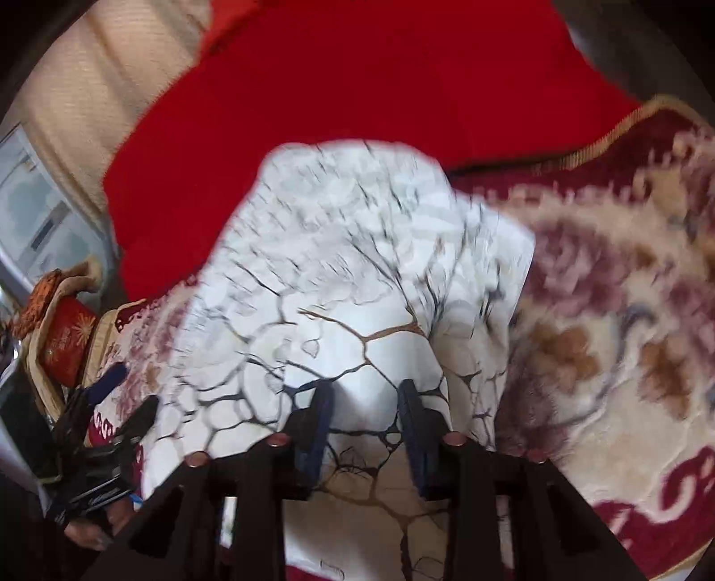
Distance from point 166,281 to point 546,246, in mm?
Roughly 748 mm
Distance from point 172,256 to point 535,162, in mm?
Roughly 744 mm
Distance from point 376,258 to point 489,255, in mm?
Roughly 78 mm
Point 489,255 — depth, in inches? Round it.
Roughly 7 in
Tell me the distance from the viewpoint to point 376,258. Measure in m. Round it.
Roughly 0.17 m
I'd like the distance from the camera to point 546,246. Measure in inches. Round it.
Roughly 9 in
